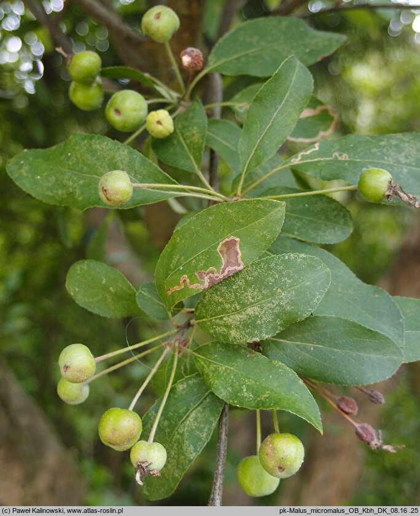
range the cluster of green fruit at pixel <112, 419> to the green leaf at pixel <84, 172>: 86 millimeters
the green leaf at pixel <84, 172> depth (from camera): 259 millimeters
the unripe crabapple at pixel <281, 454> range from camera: 226 millimeters
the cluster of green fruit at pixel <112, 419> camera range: 226 millimeters
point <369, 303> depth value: 247 millimeters
